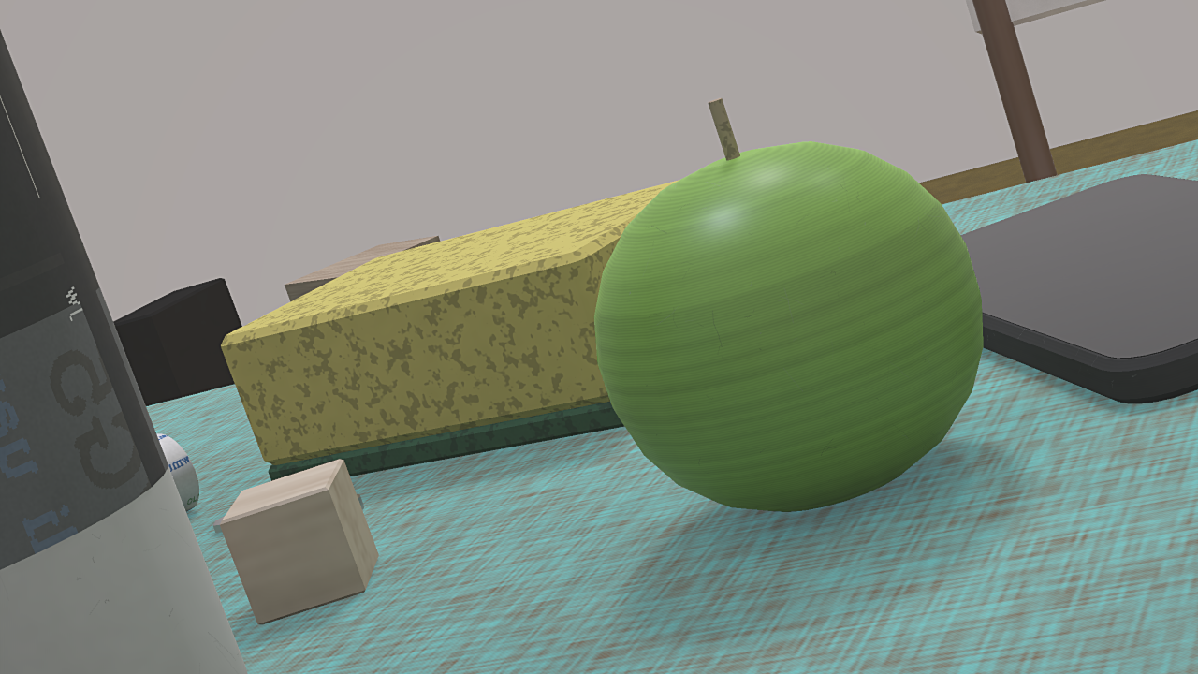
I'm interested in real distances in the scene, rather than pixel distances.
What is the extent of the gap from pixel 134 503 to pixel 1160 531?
163mm

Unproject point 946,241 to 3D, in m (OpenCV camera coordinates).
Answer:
(0.056, -0.016, 0.329)

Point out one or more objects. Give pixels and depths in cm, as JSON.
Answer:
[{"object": "block", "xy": [300, 542], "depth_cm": 38.5}]

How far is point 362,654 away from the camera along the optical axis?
1.149 feet

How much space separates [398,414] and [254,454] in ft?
0.317

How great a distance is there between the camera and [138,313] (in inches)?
121.85

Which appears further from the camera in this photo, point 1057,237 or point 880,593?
point 1057,237

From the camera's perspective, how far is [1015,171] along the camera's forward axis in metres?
4.781

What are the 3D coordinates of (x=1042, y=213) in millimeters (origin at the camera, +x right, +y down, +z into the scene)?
(105, -29, 480)

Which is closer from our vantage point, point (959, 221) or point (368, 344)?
point (368, 344)

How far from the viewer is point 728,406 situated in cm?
31.9

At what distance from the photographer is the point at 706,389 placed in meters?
0.319

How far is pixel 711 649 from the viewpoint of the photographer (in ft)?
0.975

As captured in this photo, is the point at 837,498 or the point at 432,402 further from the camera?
the point at 432,402

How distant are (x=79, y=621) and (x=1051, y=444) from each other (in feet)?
0.527

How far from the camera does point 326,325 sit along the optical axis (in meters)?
0.478

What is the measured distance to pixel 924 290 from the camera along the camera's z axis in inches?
12.60

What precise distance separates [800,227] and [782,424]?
0.101ft
